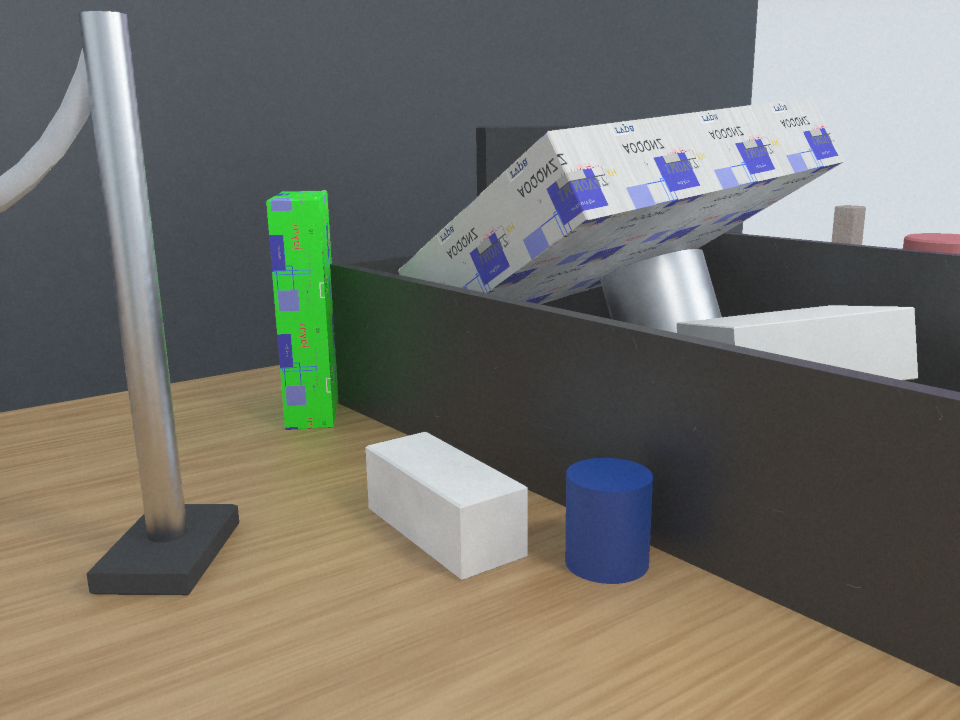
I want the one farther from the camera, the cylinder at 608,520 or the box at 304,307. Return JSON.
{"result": "box"}
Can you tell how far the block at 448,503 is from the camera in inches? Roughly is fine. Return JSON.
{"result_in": 17}
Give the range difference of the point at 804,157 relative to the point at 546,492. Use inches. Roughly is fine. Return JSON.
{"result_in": 5}
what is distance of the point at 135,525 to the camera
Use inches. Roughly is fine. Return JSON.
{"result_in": 18}
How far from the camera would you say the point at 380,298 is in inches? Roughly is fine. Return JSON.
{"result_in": 25}
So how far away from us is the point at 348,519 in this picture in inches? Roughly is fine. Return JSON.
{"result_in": 20}
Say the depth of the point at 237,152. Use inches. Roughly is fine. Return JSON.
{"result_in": 132}
